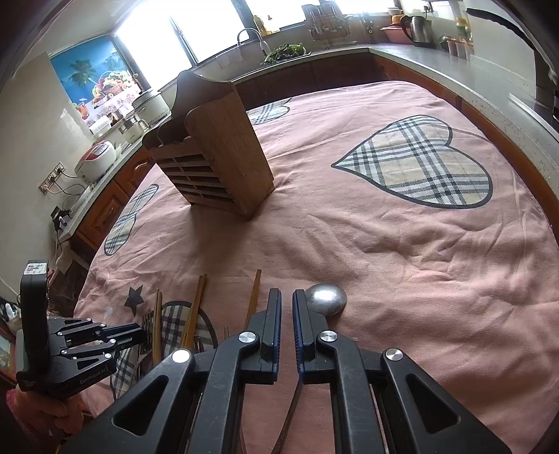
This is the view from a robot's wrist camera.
From where this photo was taken, how far away is the spot at pixel (139, 234)? Give it in centimeters. Tell me briefly.
33.2 cm or so.

Distance from camera: which is greater, the spot at pixel (240, 68) or the spot at pixel (411, 118)? Tell me briefly.
The spot at pixel (240, 68) is further away.

the camera and the spot at pixel (412, 189) less than 9 cm apart? Reply YES or NO.
NO

Depth of the spot at pixel (380, 301) from the viewer? Give it in centimeters. Tell me briefly.
Approximately 13.6 cm.

Which of the two, the spot at pixel (350, 334) or the spot at pixel (437, 177), is further from the camera? Tell me briefly.
Looks like the spot at pixel (437, 177).

Distance from the spot at pixel (411, 118) to the spot at pixel (412, 189)? Give it in centimeters. Tell me briefly.
About 18.0 cm apart.

In the actual world, the spot at pixel (437, 177) is how far from the spot at pixel (350, 334)? Give it in centimeters. Tell me briefly.
~18.3 cm

